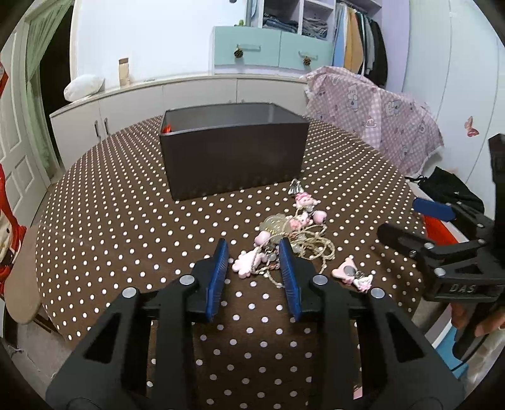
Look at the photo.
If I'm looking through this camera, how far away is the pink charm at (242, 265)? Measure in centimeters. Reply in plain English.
From the lens, the pink charm at (242, 265) is about 12.2 cm away.
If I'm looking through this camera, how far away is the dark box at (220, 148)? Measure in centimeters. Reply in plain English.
From the lens, the dark box at (220, 148) is about 15.9 cm away.
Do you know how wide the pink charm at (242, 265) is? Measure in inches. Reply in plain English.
From the image, the width of the pink charm at (242, 265) is estimated at 0.5 in.
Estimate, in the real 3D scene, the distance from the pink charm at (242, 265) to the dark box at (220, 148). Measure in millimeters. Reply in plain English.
Taking depth into account, the pink charm at (242, 265) and the dark box at (220, 148) are 95 mm apart.
